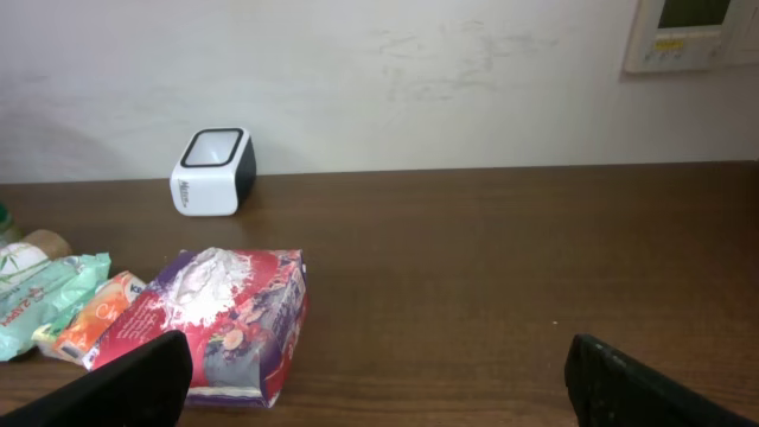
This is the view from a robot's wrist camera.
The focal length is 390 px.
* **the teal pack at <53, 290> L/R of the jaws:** Left
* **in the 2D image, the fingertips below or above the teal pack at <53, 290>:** Below
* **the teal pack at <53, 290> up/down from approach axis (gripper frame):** Down by 5.2 in
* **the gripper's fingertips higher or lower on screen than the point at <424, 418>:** Higher
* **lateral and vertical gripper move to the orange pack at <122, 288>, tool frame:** Left by 8.3 in, then down by 4.6 in
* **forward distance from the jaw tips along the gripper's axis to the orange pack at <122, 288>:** 7.4 in
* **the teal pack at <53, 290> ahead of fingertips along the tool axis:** 8.1 in
